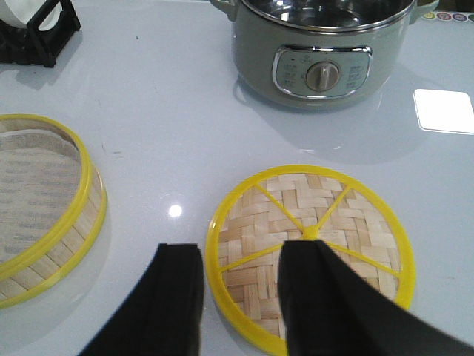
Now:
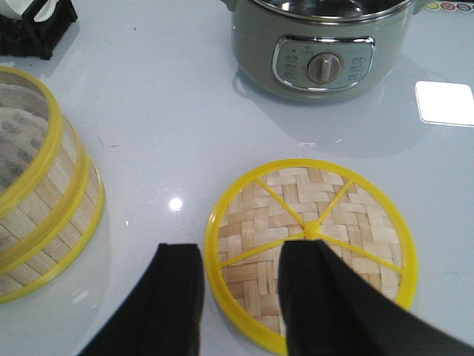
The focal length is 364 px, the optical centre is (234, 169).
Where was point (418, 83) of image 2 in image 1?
[416, 91]
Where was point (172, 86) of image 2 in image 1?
[174, 94]
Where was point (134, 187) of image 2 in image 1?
[136, 192]
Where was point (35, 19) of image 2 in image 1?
[40, 28]
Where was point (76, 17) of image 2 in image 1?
[79, 26]
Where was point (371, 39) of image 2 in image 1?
[368, 49]
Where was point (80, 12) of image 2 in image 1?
[83, 21]
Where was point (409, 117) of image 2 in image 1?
[407, 124]
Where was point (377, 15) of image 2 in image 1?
[374, 26]
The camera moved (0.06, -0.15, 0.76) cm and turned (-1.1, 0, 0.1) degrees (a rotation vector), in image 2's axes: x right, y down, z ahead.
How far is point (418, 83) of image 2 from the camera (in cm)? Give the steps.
Same point in image 1: (416, 91)
Lens distortion: small
Corrected for the turn = (416, 91) rotated by (1.1, 0, -0.1) degrees = (417, 83)
Shift in x = 417 - 418 = -1 px, too small to triangulate
Estimated depth ≈ 55.2 cm
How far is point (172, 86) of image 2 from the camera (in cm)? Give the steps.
Same point in image 1: (174, 94)
Lens distortion: small
Corrected for the turn = (174, 94) rotated by (1.1, 0, -0.1) degrees = (174, 87)
Shift in x = 174 - 172 = 2 px, too small to triangulate
Estimated depth ≈ 55.8 cm
